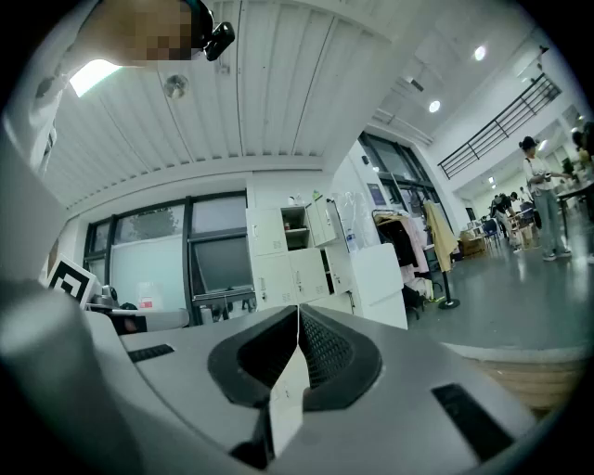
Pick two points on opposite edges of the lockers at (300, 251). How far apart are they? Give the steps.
True size ~ 87.1 cm
Opposite edges: (251, 260), (345, 244)
Size in the image = sqrt((345 - 251)**2 + (260 - 244)**2) = 95 px
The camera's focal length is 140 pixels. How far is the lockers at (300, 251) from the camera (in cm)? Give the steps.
Depth = focal length * true size / size in the image = 140 * 87.1 / 95 = 128.4 cm
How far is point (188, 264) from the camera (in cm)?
155.3
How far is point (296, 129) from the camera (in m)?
1.544
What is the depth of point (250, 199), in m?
1.726
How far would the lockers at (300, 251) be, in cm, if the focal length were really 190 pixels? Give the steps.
Depth = focal length * true size / size in the image = 190 * 87.1 / 95 = 174.2 cm
